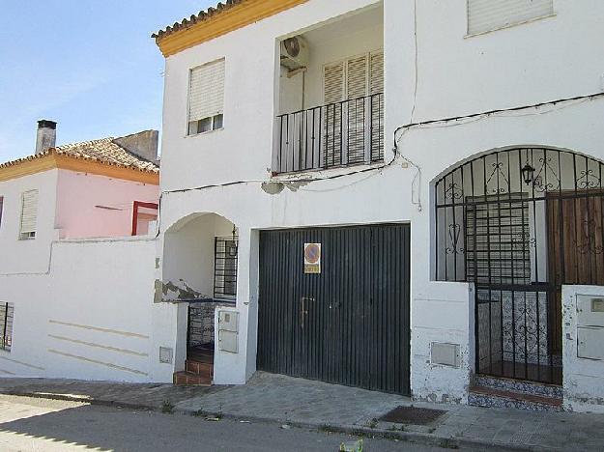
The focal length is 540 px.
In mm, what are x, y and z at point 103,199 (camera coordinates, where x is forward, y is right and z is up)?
(14484, -5277, 708)

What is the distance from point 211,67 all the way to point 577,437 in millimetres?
8082

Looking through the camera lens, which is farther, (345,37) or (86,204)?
(86,204)

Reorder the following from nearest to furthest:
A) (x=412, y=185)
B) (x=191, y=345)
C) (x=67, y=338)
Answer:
(x=412, y=185) → (x=191, y=345) → (x=67, y=338)

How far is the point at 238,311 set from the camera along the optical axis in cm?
877

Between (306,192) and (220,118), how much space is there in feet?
8.44

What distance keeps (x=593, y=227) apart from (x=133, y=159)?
12821 millimetres

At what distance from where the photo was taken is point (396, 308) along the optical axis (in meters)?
7.24

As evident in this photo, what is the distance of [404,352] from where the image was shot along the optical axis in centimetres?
709

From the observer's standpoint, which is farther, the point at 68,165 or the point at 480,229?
the point at 68,165

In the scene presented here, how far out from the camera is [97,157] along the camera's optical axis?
562 inches

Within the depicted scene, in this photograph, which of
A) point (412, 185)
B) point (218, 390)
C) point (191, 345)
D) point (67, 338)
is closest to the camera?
point (412, 185)

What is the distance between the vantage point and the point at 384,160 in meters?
7.40

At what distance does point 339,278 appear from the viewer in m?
7.93

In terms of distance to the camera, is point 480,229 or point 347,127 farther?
point 347,127

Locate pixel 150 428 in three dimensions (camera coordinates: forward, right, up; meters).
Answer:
(6.78, -1.89, -2.52)

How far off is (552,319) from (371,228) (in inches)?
106

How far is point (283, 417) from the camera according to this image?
6566mm

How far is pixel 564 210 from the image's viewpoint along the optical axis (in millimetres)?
7328

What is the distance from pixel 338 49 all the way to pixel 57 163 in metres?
7.87

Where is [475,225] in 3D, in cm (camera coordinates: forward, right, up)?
(705, 225, 1)

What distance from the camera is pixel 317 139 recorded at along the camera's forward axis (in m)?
9.41

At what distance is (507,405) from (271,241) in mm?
4282
